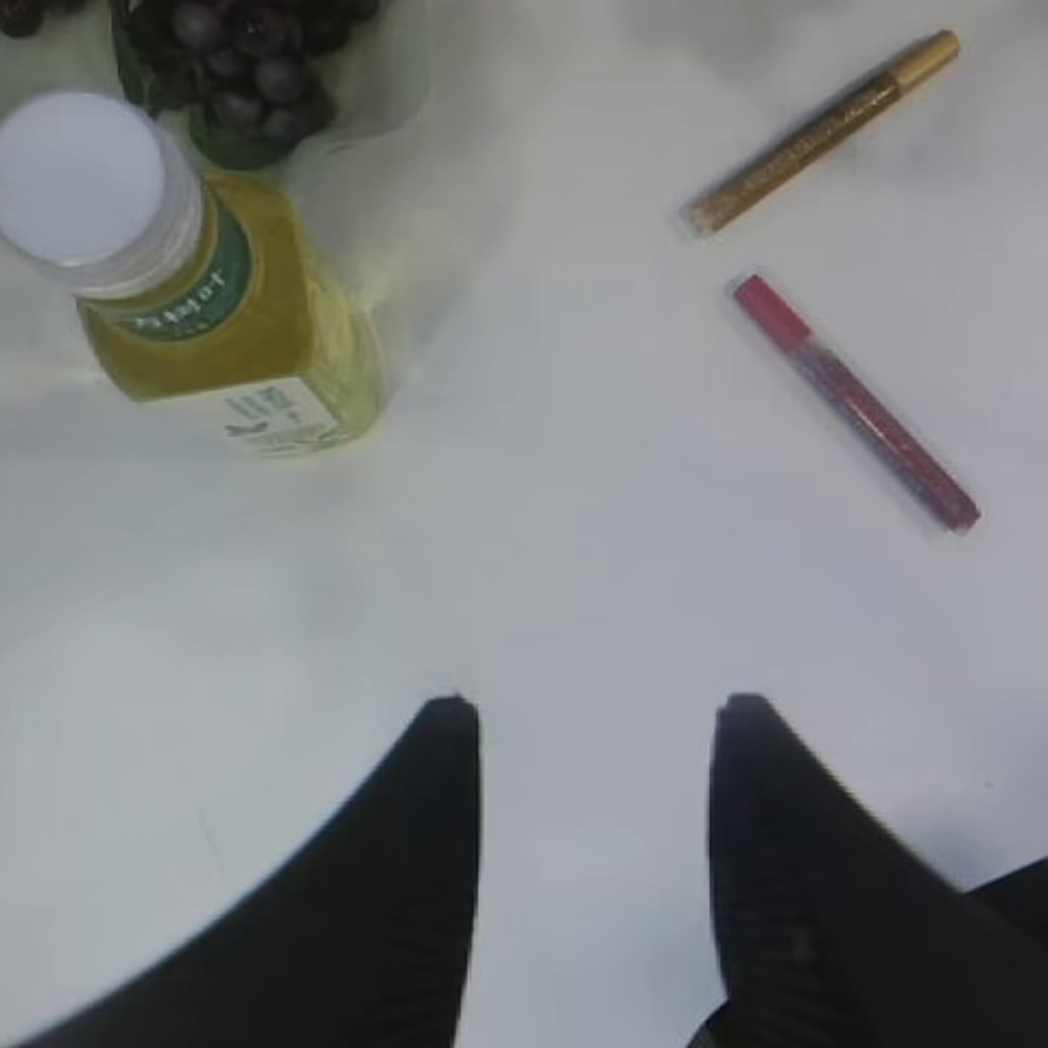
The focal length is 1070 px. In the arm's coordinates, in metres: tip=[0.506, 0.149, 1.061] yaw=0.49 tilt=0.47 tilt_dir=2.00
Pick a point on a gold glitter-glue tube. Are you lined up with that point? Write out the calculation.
Gold glitter-glue tube: pixel (896, 77)
Where the gripper would land: (561, 646)
Offset right in the image ≈ 0.131 m
Offset up in the image ≈ 0.227 m
Image right, in the arm's axes = (cos(yaw), sin(yaw)) = (cos(0.49), sin(0.49)) = (0.882, 0.471)
Image up, in the arm's axes = (-sin(yaw), cos(yaw)) = (-0.471, 0.882)
Move = offset right * image right + offset up * image up = 0.131 * (0.882, 0.471) + 0.227 * (-0.471, 0.882) = (0.009, 0.262) m
Goal = tip + move = (0.506, 0.149) + (0.009, 0.262) = (0.515, 0.411) m
Distance to move = sqrt(0.009^2 + 0.262^2) = 0.262 m
Lined up (within 0.02 m)? 0.262 >= 0.02, so no
